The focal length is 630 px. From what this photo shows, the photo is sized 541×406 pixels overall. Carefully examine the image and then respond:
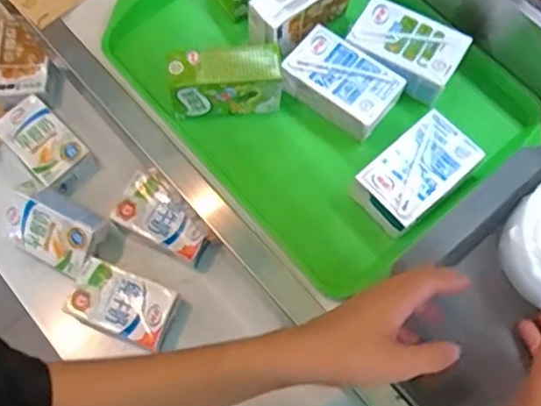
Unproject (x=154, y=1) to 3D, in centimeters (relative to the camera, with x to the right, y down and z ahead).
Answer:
(-12.7, -22.1, 67.9)

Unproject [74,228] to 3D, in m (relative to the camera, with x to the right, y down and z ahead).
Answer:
(-0.205, 0.027, 0.647)

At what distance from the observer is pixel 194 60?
584mm

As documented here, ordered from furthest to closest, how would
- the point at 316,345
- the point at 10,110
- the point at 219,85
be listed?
the point at 10,110, the point at 219,85, the point at 316,345

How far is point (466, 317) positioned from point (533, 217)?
0.360 ft

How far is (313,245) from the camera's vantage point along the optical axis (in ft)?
2.101

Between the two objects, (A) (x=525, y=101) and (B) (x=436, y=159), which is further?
(A) (x=525, y=101)

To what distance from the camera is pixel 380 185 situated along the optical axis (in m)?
0.581

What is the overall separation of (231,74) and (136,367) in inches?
11.00

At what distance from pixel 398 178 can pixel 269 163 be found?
0.435 ft

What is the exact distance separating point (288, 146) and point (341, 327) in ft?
0.783

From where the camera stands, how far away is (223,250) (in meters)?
0.705

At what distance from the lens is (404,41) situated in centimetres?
63.5

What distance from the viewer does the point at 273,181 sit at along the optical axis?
0.647 metres

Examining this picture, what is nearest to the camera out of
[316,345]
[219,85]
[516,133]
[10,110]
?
[316,345]

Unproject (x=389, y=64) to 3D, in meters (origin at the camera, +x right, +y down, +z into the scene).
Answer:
(0.116, -0.136, 0.627)

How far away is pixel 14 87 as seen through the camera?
728mm

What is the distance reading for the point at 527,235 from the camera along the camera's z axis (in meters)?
0.556

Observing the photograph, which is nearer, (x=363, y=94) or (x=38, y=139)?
(x=363, y=94)

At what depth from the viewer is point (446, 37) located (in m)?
0.636

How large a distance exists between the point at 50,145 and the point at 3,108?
0.083 meters

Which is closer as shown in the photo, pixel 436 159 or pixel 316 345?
pixel 316 345

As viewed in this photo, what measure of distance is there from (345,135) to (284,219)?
0.343 ft
